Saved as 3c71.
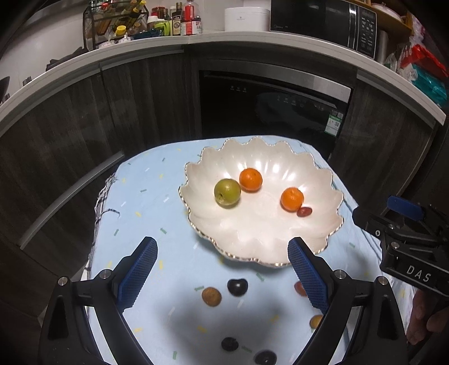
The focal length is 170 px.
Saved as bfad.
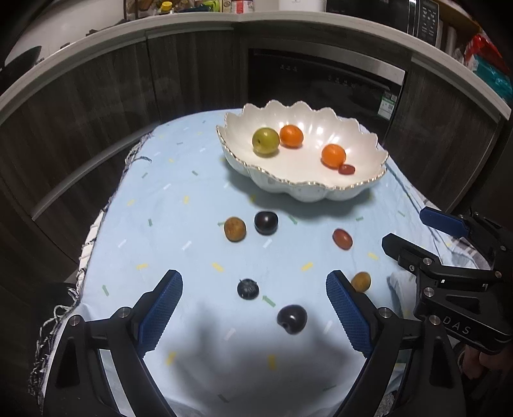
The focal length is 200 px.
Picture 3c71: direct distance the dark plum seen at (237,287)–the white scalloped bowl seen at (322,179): 0.253 metres
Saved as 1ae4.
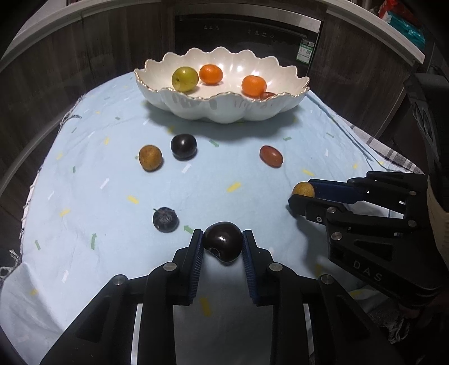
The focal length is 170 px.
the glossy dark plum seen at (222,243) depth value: 0.105 metres
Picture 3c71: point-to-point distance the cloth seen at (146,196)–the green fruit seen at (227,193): 0.173 metres
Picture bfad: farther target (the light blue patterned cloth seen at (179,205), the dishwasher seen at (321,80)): the dishwasher
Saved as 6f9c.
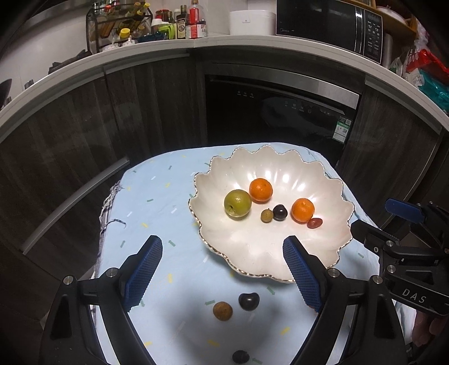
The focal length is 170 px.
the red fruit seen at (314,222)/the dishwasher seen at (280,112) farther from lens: the dishwasher
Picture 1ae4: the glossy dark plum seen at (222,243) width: 0.028 metres
